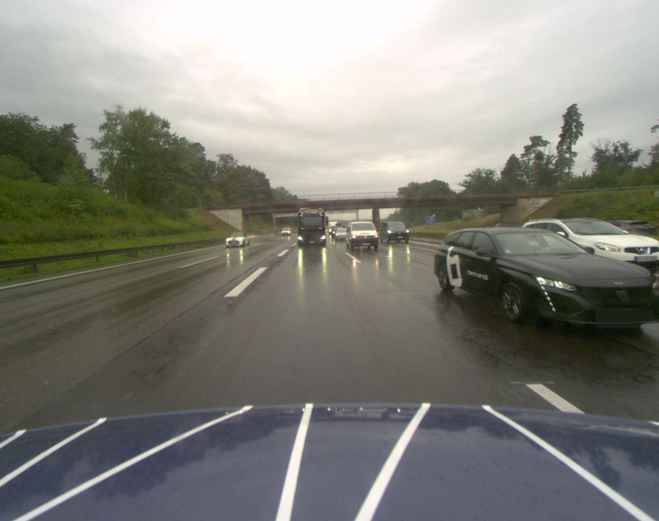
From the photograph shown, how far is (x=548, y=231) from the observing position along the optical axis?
11.1m

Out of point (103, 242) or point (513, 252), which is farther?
point (103, 242)

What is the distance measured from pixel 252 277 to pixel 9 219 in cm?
1565

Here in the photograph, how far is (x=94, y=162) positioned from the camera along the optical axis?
32.9 meters

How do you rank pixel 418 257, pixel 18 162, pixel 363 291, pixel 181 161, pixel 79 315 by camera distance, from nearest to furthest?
pixel 79 315 < pixel 363 291 < pixel 418 257 < pixel 181 161 < pixel 18 162

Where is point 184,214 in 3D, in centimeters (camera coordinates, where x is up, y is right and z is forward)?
(581, -1829, 4234)

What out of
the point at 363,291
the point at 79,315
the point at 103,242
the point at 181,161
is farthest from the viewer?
the point at 181,161

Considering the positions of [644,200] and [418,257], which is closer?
[418,257]

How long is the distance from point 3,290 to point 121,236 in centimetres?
1573

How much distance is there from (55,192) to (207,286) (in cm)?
2333

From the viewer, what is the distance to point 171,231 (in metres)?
33.6

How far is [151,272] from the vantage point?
46.0ft

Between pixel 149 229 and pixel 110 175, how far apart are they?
35.8 ft

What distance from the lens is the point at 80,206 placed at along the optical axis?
2381 centimetres

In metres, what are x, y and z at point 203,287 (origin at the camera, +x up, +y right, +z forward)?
(-0.76, -3.77, 10.16)

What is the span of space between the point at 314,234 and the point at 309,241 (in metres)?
0.80

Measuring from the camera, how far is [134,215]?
31.4m

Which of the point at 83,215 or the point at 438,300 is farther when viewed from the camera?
the point at 83,215

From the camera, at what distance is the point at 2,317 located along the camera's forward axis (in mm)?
7005

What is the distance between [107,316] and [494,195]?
209 feet

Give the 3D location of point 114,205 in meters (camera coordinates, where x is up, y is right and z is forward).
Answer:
(4.89, -19.09, 29.36)

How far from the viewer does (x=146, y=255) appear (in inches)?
876

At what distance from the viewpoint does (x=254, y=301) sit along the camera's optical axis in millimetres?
7949
